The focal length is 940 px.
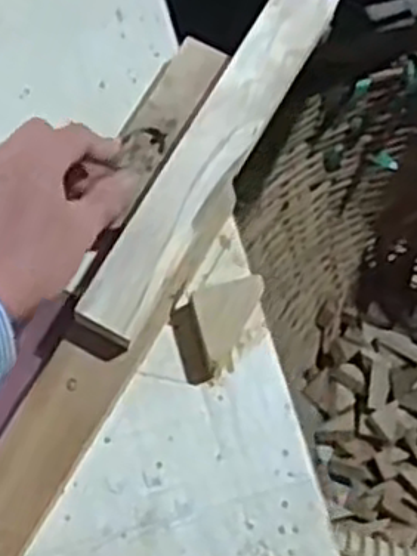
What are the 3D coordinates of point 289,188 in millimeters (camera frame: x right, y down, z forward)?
(105, -117, 1269)

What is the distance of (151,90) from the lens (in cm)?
63.7

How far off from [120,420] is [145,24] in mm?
280

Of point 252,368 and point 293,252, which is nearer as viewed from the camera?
point 252,368

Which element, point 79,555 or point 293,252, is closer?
point 79,555

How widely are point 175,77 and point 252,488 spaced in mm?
273

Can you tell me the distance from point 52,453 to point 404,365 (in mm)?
1017

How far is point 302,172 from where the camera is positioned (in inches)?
49.90

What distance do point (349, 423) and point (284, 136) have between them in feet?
1.572

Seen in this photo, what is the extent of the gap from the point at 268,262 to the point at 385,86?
0.296 meters

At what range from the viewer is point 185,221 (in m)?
0.576

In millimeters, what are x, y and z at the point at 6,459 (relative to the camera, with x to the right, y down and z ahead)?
(-118, 106, 537)

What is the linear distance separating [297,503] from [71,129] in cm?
26.5

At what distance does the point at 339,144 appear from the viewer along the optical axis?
1.267 metres

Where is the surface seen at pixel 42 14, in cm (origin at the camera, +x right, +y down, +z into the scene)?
(-11.6, -18.3, 66.0)

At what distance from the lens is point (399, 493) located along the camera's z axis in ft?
4.611

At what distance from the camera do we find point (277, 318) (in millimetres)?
1439

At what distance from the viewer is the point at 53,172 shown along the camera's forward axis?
547mm

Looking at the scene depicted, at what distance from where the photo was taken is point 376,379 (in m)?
1.455

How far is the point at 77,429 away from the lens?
549 mm
